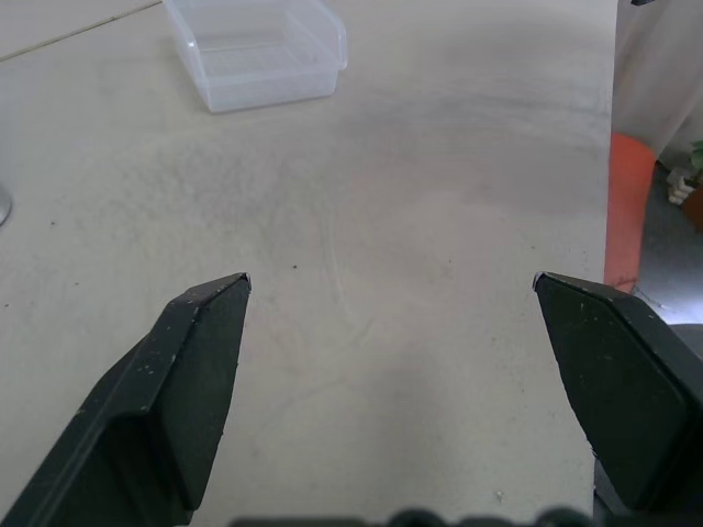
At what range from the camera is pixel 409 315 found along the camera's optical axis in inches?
7.02

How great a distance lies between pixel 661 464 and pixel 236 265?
161mm

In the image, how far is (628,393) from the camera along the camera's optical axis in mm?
70

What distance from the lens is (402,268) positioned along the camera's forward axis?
19.6 cm

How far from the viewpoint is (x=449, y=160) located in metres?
0.256

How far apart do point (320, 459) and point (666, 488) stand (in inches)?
3.81

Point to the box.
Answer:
[259,49]

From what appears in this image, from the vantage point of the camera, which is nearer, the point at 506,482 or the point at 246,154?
the point at 506,482

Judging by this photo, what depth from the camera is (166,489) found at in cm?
6.6

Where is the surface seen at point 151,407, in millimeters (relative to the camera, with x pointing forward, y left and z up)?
(58, 28, -19)

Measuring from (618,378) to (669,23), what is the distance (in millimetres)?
1256

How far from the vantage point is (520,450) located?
0.478ft

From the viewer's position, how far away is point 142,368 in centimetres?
6.3

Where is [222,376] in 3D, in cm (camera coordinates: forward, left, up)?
(8.1, 2.5, -2.1)

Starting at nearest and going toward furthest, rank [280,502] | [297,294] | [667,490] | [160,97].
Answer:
[667,490], [280,502], [297,294], [160,97]

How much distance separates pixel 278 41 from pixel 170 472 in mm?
337

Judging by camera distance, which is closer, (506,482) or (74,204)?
(506,482)

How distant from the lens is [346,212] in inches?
8.55
